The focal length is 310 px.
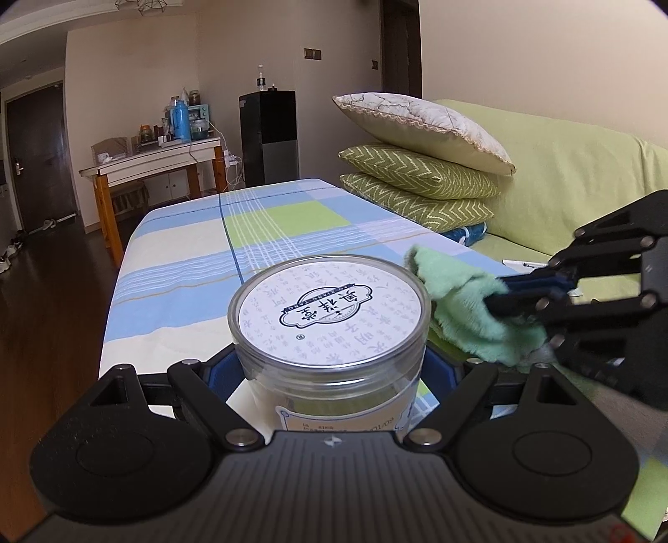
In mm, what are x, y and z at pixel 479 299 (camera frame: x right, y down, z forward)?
(90, 16, 178)

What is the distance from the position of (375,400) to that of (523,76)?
135.0 cm

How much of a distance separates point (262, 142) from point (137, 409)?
2146 mm

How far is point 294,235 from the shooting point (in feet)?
1.398

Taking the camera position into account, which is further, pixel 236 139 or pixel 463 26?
pixel 236 139

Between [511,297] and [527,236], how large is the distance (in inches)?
37.89

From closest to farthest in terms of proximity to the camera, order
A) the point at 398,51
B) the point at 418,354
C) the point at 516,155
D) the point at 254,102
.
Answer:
the point at 418,354, the point at 516,155, the point at 254,102, the point at 398,51

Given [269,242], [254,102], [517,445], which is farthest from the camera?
[254,102]

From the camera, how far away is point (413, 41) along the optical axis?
7.049ft

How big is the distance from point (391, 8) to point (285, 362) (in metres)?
3.249

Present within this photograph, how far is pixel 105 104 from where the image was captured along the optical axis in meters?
2.208

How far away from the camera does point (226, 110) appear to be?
2622 mm

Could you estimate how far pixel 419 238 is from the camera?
405mm

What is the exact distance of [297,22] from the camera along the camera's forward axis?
1.719 meters

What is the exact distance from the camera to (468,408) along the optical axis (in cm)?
7.0

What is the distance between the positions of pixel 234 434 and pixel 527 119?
123.2 centimetres

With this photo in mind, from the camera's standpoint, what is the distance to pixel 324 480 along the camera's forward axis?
0.047 metres

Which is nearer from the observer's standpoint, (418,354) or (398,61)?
(418,354)

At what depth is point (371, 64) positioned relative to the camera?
2.305 m

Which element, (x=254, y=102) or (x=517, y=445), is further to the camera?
(x=254, y=102)

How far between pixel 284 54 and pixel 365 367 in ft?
8.154

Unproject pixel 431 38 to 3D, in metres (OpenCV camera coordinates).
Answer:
(0.476, -1.162, 1.165)

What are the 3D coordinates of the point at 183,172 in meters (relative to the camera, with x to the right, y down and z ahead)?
(-1.570, -1.042, 2.834)
